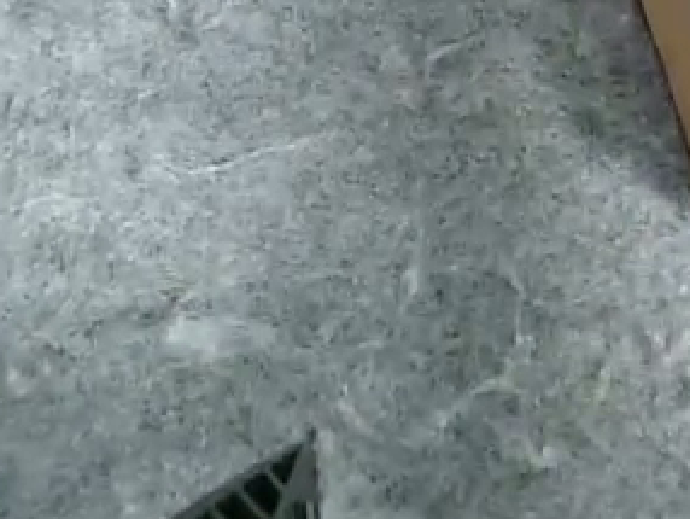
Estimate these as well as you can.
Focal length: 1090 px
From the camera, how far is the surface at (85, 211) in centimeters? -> Approx. 22.5 cm
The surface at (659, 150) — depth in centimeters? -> Approx. 25.8 cm
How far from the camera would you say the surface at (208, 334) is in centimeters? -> Approx. 21.9 cm
